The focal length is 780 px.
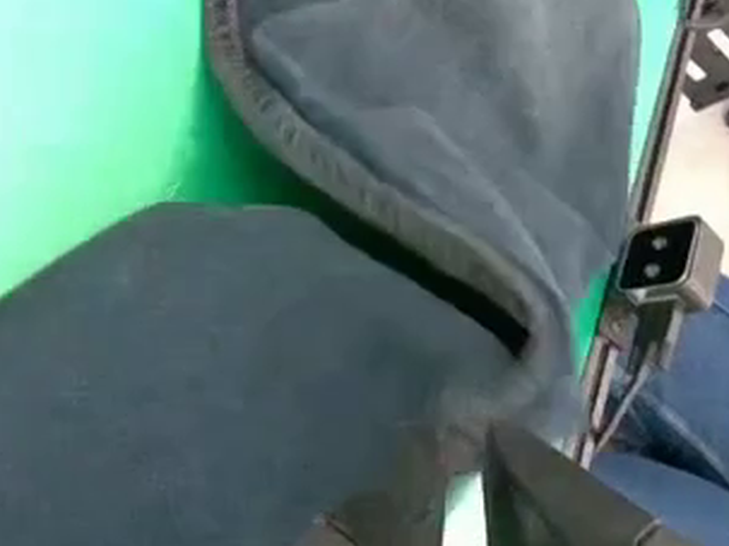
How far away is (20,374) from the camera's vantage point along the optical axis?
0.242 metres

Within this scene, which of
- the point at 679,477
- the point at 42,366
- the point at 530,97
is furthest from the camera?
the point at 679,477

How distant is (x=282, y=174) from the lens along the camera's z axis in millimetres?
337

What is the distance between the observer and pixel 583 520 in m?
0.070

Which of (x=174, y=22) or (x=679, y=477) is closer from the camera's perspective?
(x=174, y=22)

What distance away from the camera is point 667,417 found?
0.765 m

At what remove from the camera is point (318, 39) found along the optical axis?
1.070 ft

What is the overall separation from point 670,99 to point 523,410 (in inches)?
12.72

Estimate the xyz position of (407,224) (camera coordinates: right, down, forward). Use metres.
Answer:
(0.016, -0.017, 0.285)

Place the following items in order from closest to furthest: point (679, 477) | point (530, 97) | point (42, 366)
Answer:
1. point (42, 366)
2. point (530, 97)
3. point (679, 477)

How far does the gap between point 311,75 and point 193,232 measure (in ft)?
0.267

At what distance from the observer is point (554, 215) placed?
0.366 metres

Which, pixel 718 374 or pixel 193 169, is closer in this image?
pixel 193 169

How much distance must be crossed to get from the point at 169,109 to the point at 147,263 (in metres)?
0.073

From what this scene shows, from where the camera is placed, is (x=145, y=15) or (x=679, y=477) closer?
(x=145, y=15)

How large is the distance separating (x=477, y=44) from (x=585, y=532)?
0.319 meters

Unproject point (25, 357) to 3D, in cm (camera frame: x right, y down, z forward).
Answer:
(-10.8, 2.7, 24.6)

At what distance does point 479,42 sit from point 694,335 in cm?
51.6

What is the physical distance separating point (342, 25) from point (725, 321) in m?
0.592

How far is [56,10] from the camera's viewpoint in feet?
0.984

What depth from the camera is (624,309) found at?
0.422 meters

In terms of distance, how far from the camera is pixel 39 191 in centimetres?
28.2

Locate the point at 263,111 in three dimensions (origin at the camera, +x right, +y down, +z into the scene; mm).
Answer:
(-40, -63, 312)
